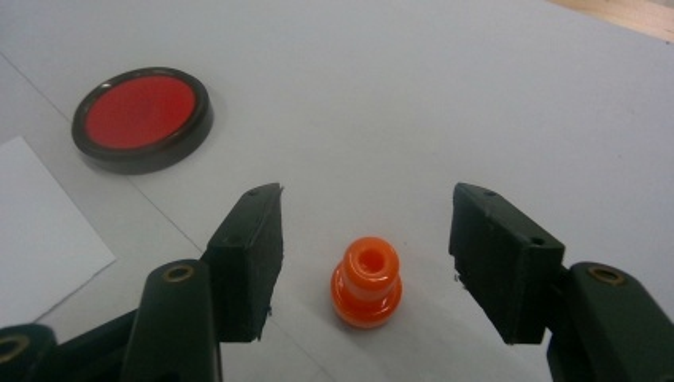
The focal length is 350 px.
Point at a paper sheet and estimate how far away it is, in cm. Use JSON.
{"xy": [54, 252], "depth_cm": 14.7}
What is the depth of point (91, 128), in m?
0.171
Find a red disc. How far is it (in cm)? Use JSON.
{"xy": [143, 109], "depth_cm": 17.9}
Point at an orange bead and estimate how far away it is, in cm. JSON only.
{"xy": [366, 287], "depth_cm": 10.5}
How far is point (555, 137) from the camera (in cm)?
18.3
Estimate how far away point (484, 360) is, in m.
0.123
